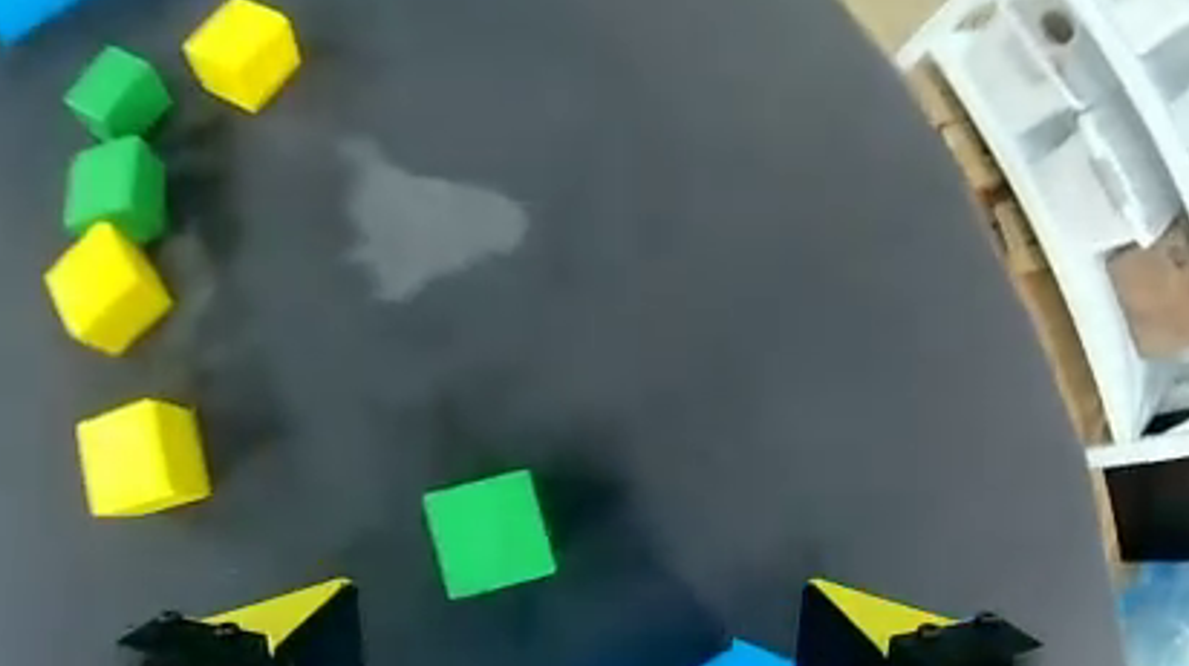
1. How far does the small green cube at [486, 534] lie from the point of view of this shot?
15.0 centimetres
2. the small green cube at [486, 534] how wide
3.0 centimetres
